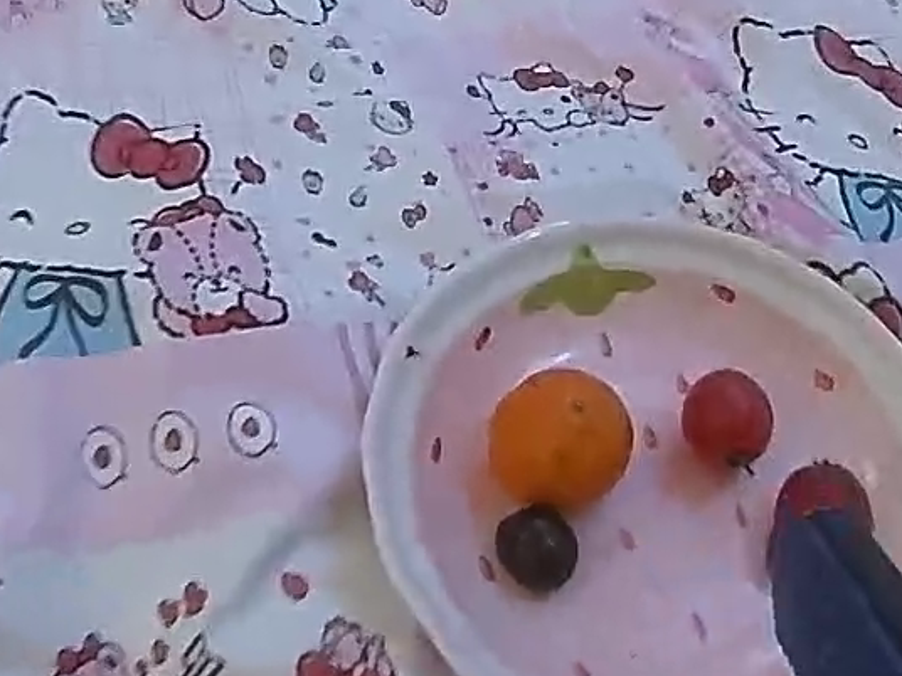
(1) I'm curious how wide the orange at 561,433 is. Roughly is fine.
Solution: About 4 cm.
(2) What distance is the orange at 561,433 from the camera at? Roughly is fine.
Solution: About 29 cm.
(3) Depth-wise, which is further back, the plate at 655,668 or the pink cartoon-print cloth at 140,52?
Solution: The pink cartoon-print cloth.
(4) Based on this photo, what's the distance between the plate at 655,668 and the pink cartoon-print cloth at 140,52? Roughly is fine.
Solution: About 31 cm.
